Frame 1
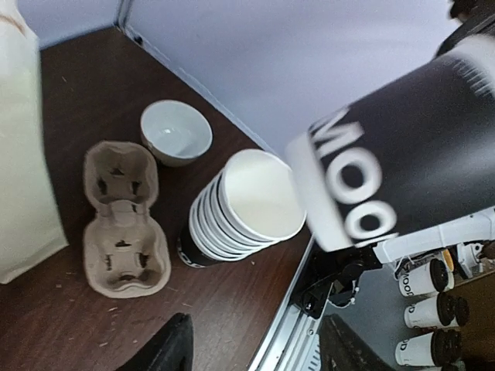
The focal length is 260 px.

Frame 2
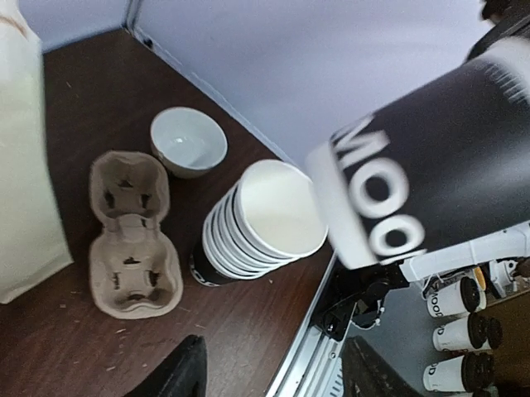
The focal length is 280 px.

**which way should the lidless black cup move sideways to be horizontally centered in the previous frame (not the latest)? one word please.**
left

